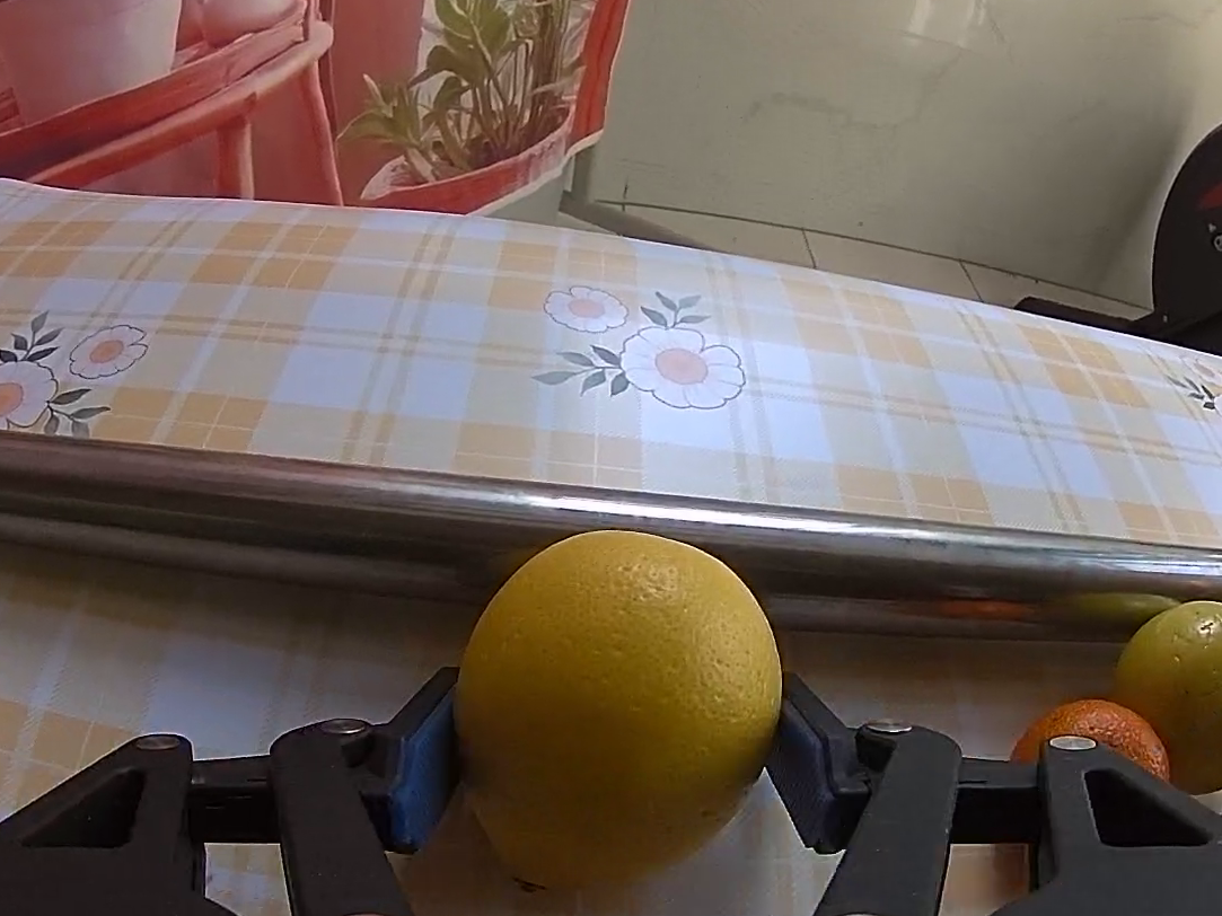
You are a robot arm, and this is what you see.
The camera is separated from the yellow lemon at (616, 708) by 11.2 cm.
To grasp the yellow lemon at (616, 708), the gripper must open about 4.9 cm.
